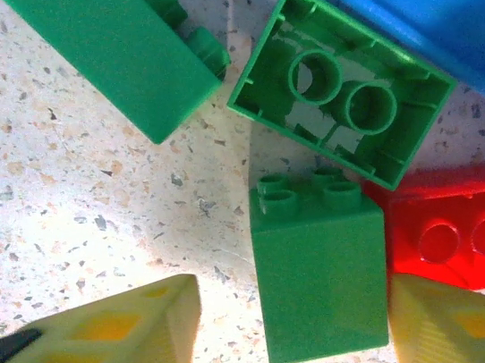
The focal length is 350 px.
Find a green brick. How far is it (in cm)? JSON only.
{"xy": [317, 229], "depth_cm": 8.2}
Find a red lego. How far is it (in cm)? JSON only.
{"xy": [478, 227], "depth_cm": 9.9}
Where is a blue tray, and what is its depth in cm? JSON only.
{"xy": [484, 10], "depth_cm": 5.9}
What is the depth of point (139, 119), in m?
0.071
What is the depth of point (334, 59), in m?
0.083
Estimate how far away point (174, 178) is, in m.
0.106
